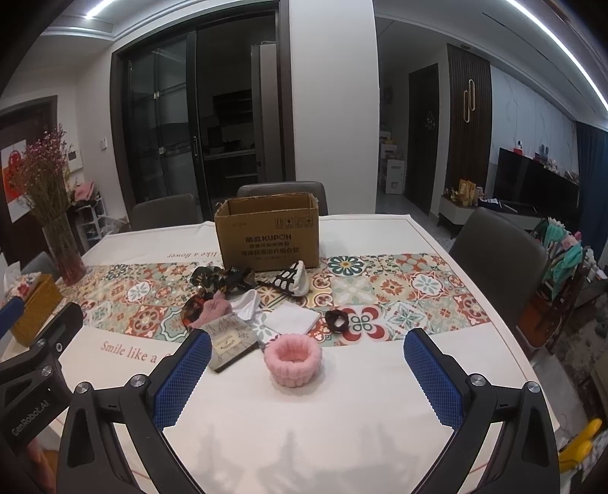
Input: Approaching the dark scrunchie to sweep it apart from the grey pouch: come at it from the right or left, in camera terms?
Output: Left
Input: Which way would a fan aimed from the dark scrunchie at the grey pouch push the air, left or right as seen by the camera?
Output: Left
